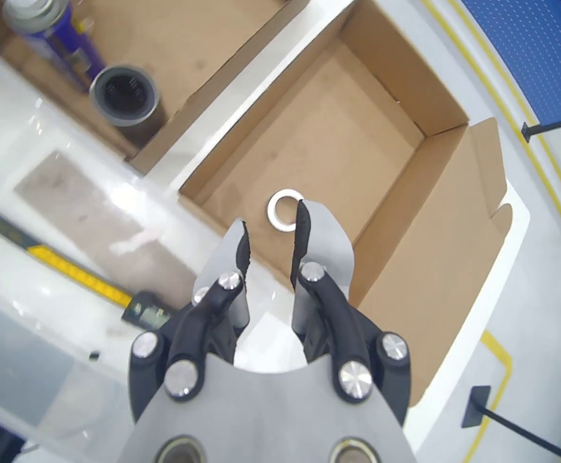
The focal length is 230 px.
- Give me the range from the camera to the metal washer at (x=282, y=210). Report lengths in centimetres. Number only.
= 28.3
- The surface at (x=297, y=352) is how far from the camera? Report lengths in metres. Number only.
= 0.299
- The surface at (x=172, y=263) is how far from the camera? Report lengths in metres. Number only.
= 0.245
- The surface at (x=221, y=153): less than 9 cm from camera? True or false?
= False
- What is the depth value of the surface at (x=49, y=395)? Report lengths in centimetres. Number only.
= 21.2
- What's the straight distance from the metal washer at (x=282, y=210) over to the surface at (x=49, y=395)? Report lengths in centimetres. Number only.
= 32.4
